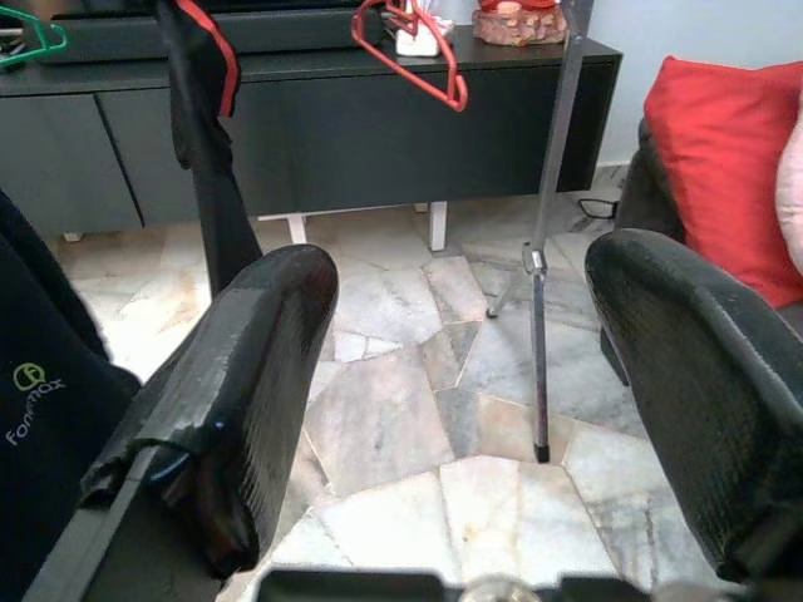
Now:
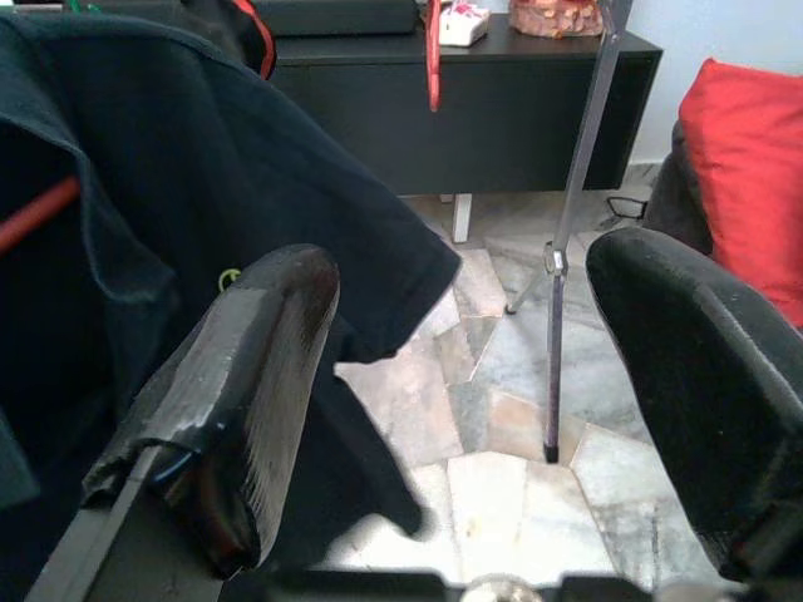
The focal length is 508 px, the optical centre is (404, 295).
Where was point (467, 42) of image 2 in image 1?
[434, 52]
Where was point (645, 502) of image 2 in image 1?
[638, 494]
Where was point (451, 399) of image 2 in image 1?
[438, 406]
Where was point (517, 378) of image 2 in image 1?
[503, 380]
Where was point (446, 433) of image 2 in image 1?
[436, 440]
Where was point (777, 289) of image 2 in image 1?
[750, 273]
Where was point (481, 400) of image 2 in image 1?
[469, 405]
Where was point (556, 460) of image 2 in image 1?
[547, 460]
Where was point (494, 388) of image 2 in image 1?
[482, 391]
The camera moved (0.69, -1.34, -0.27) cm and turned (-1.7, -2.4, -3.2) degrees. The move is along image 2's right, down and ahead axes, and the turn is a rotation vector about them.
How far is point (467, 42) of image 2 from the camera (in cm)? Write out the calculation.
Same point in image 1: (434, 52)
Lens distortion: small
Corrected for the turn = (434, 52) rotated by (1.7, 2.4, 3.2) degrees = (470, 35)
Shift in y = 35 − 42 = -7 px, too small to triangulate
Depth ≈ 108.0 cm
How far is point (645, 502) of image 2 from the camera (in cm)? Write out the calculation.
Same point in image 1: (638, 494)
Lens distortion: small
Corrected for the turn = (638, 494) rotated by (1.7, 2.4, 3.2) degrees = (650, 494)
Shift in y = 494 − 502 = -8 px, too small to triangulate
Depth ≈ 87.2 cm
